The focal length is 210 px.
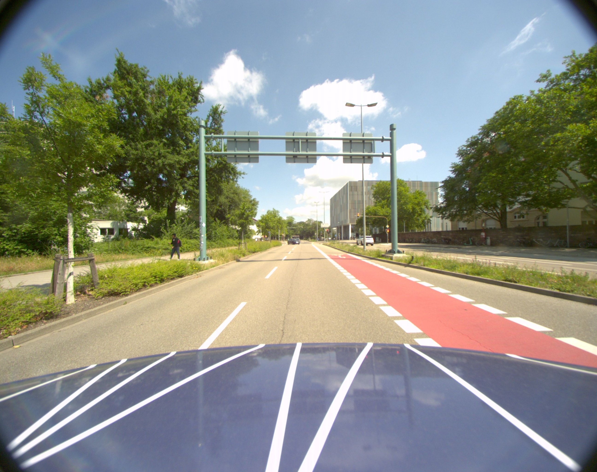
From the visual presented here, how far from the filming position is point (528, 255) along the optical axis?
688 inches

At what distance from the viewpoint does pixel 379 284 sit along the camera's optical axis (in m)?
6.95

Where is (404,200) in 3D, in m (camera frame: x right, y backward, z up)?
(23.60, -47.18, 8.49)

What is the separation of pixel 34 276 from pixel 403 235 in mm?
50219

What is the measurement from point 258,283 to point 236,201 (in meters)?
31.2

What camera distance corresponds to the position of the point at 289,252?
22.1 m

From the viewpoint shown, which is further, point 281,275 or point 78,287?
point 281,275

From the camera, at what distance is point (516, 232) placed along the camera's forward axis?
2487 centimetres

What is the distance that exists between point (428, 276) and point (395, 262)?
2.97m

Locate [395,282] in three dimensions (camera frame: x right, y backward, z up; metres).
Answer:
(3.23, -7.03, -1.47)

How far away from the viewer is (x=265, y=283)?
767cm

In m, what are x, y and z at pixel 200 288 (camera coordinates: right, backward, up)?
(-3.44, -7.30, -1.73)

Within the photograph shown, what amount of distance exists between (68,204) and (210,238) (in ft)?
73.3

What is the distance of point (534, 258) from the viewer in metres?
15.5

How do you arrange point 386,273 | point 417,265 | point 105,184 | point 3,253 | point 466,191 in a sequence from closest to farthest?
point 105,184 < point 386,273 < point 417,265 < point 3,253 < point 466,191

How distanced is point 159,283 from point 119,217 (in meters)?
53.3

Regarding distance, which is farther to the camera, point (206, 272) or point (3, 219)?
point (3, 219)

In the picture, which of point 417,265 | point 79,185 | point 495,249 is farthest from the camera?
point 495,249

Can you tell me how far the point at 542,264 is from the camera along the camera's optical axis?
1154 centimetres

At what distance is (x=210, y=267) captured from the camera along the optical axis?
10.7m

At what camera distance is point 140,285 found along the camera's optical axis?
6.31m

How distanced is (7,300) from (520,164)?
108ft

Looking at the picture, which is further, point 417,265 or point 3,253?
point 3,253
